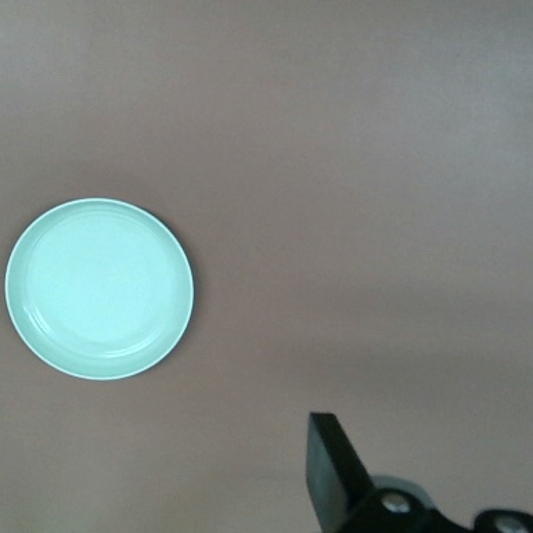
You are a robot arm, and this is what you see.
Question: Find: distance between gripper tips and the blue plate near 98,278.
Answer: 42.8 centimeters

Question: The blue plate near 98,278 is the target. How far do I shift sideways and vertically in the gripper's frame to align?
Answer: 8.4 centimeters left; 4.3 centimeters down

